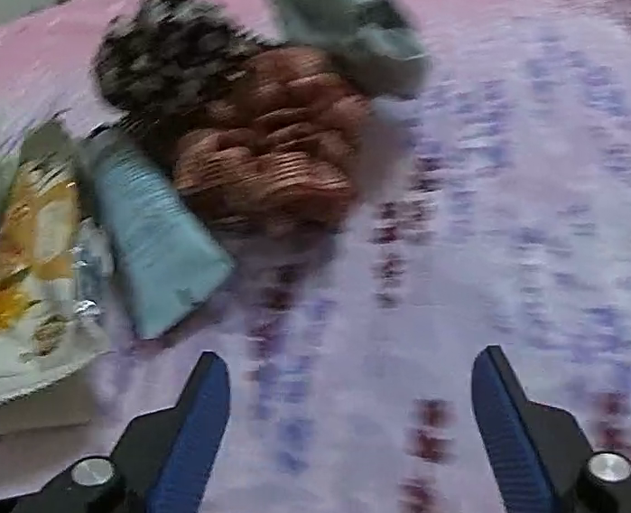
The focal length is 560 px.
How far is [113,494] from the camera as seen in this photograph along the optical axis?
0.074 meters

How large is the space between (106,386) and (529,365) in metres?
0.134

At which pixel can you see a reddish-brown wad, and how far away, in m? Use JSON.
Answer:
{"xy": [274, 160], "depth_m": 0.190}

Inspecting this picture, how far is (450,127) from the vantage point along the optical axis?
21.9cm

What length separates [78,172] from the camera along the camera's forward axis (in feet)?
0.700

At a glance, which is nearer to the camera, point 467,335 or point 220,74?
point 467,335

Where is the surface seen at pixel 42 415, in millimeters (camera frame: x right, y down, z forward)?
(-92, 54, 166)

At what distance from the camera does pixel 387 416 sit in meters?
0.148

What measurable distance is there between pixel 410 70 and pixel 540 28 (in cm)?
11.1

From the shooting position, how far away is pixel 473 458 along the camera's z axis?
135mm

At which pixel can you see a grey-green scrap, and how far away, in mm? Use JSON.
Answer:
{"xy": [356, 24], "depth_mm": 205}

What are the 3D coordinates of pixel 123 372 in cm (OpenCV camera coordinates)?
(-6.5, 3.9, 17.7)

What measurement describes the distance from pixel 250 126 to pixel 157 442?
14.5 cm

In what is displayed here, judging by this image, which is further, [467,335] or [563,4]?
[563,4]

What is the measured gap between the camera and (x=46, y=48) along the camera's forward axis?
1.314 feet

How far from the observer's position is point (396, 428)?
14.5 centimetres

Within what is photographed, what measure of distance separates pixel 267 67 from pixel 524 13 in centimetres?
15.8

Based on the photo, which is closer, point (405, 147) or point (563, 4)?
point (405, 147)

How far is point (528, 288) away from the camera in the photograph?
0.163 meters

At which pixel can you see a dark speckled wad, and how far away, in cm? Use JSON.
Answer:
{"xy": [166, 60], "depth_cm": 20.7}

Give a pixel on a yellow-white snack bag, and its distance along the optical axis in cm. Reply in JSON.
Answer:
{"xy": [35, 268], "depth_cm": 18.2}

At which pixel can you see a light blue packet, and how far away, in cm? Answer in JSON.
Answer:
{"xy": [157, 241], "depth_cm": 19.1}
